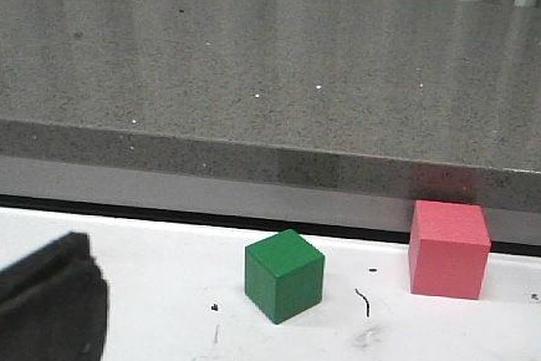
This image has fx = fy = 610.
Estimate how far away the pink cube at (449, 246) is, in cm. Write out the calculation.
Actual size: about 8.1 cm
Edge pixels: (445, 295), (454, 203)
Size in pixels = sqrt((454 - 445)^2 + (295 - 203)^2) = 92 px
Depth = focal length * actual size / size in pixels = 610 * 8.1 / 92 = 53.7 cm
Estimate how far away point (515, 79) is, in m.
0.765
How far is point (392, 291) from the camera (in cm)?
53.6
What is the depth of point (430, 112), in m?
0.650
